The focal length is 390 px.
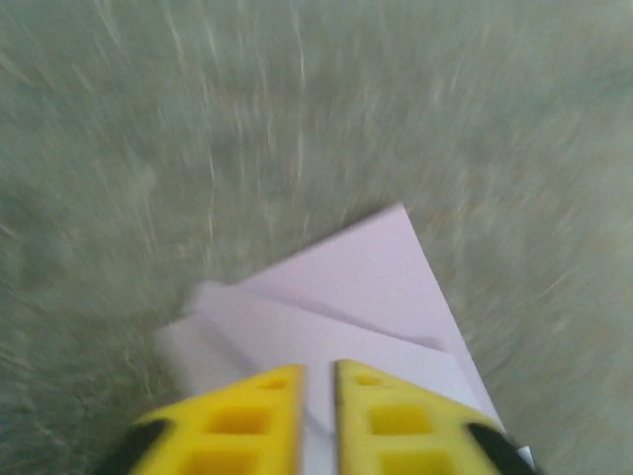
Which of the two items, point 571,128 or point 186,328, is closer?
point 186,328

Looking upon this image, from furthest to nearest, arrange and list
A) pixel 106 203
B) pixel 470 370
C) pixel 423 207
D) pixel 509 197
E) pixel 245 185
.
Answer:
pixel 509 197, pixel 470 370, pixel 423 207, pixel 245 185, pixel 106 203

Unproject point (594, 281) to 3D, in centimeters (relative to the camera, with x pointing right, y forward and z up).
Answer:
(23.9, 32.5, -3.6)

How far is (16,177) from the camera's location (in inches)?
3.07

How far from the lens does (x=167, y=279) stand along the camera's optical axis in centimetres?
9.7

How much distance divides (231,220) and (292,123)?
3.8cm

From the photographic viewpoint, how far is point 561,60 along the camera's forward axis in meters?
0.278

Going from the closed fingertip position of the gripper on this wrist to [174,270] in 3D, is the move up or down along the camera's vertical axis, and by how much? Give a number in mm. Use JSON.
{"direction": "up", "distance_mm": 27}

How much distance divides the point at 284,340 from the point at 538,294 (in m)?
0.202

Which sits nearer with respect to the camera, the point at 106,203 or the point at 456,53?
the point at 106,203

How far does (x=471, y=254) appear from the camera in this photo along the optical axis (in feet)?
0.633

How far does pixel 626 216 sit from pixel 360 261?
0.397 metres

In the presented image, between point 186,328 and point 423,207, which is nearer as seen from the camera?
point 186,328

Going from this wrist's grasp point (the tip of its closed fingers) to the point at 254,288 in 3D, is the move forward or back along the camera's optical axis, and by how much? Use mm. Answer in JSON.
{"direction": "forward", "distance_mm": 20}

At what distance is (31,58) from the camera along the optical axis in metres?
0.080

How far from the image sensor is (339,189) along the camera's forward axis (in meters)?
0.136

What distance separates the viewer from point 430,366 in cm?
16.7

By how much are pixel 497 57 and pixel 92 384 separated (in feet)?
0.782

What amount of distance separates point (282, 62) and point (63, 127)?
0.065 m

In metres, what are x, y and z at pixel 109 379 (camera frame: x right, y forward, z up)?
(-0.046, 0.088, -0.032)

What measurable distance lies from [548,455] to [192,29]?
0.314m

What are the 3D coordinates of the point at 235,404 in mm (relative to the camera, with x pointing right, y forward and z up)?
(-14, 72, -31)

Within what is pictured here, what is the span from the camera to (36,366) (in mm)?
80

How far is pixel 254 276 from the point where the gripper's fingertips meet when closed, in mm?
35

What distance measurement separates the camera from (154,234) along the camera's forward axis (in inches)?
3.75

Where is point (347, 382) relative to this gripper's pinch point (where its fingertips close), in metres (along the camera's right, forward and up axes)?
(0.006, -0.016, 0.006)

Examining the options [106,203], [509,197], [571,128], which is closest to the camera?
[106,203]
